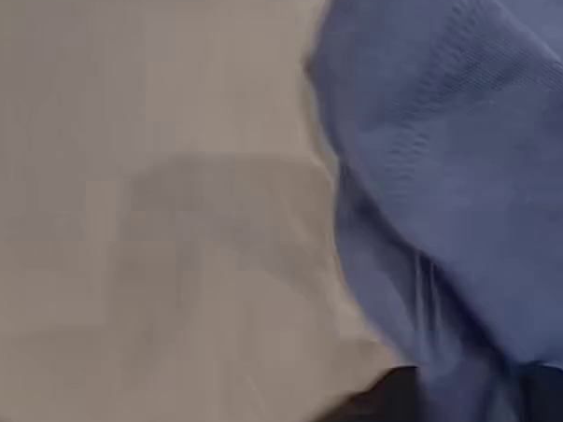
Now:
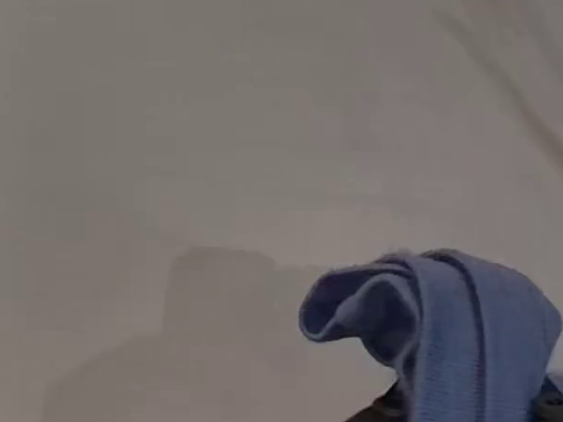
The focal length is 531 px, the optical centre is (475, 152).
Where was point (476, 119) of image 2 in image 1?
out of view
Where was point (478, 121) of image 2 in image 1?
out of view
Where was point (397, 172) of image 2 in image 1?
out of view
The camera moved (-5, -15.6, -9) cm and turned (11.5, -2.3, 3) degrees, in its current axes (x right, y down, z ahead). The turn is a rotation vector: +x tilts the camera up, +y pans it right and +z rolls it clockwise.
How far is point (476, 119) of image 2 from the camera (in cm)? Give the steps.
Same point in image 1: out of view, so can't triangulate
Estimated depth ≈ 32.8 cm
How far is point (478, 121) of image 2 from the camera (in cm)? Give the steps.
Same point in image 1: out of view, so can't triangulate
Estimated depth ≈ 32.7 cm
